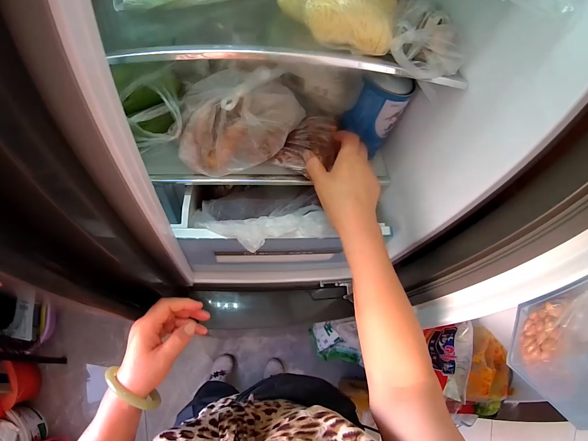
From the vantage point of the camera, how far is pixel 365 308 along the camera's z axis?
0.35 metres

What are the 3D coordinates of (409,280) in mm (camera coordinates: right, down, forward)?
(183, 96, 444)

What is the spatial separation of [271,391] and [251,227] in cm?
30.4

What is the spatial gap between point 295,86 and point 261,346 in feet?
3.84

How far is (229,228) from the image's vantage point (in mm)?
395

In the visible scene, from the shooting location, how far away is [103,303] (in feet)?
0.87

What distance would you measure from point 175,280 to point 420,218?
0.40 m

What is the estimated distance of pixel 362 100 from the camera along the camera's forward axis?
0.39 meters

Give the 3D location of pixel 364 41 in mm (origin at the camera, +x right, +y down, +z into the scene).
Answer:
(69, -160, 234)

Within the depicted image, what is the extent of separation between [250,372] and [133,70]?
4.387ft

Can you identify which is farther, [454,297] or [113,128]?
[454,297]

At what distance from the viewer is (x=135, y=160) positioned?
191 millimetres

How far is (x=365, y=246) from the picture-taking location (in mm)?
345

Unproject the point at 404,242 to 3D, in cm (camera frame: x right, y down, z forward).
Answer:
(17.6, 3.7, 45.6)

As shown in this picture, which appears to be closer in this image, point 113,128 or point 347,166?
point 113,128

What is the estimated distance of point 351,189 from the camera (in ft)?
1.19

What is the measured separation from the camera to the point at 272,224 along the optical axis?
41.4 cm

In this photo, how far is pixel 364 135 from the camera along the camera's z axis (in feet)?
1.37

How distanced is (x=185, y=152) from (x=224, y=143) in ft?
0.18

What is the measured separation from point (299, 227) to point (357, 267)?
108mm
